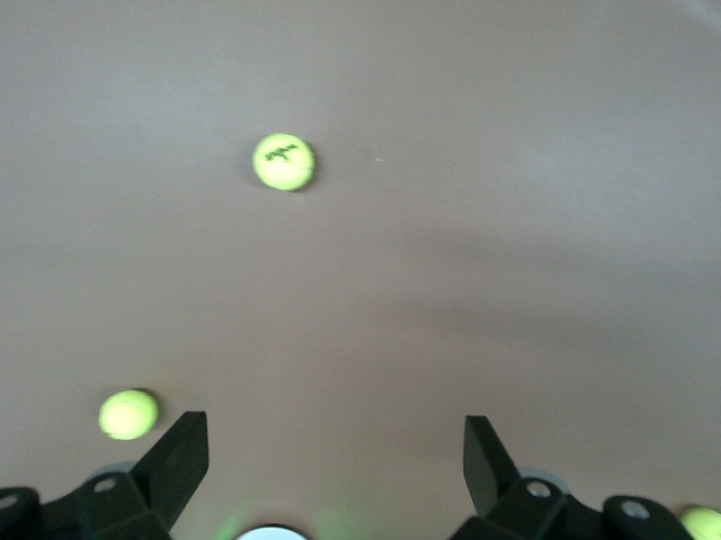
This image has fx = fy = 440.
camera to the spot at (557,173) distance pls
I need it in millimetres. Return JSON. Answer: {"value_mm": 594}
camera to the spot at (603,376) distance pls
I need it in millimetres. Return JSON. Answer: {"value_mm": 665}
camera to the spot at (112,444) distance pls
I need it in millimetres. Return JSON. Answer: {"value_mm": 664}
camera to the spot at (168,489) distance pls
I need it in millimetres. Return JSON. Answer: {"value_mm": 123}
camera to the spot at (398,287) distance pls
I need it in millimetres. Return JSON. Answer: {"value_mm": 622}
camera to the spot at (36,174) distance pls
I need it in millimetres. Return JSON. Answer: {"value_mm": 570}
